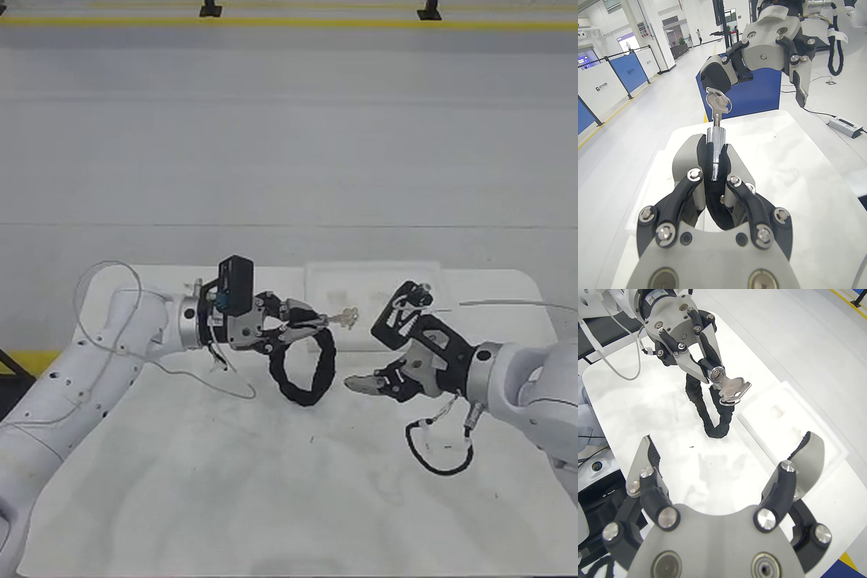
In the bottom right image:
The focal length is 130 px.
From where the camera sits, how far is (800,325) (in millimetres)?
1369

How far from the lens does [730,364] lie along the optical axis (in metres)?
0.48

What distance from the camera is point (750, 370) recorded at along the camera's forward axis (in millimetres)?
478

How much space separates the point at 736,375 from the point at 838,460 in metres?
0.44

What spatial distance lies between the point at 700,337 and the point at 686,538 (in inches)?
6.99

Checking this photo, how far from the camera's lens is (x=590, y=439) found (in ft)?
1.74

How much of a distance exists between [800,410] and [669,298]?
0.42 meters

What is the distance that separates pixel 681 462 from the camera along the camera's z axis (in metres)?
0.39

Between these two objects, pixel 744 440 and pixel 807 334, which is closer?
pixel 744 440

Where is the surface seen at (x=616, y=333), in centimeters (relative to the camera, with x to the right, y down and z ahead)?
(-67.0, -62.8, 72.5)

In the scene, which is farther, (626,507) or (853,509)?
(853,509)

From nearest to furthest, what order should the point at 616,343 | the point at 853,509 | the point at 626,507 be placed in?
the point at 626,507, the point at 853,509, the point at 616,343

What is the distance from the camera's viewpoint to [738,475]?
39.5 cm

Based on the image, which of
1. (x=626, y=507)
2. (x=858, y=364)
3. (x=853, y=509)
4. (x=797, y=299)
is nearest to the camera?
(x=626, y=507)

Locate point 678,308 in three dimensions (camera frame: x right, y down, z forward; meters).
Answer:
(-0.059, -0.168, 0.157)

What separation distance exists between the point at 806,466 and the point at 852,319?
107.05 inches

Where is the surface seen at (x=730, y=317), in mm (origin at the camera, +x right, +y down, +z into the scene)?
(89, -1297, 1336)

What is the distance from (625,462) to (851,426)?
5.378 ft

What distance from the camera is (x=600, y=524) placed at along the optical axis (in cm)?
57.4

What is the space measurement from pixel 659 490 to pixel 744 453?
1.158 ft

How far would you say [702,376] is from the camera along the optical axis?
0.502 ft

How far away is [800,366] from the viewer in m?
1.22

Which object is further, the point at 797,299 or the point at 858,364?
the point at 797,299
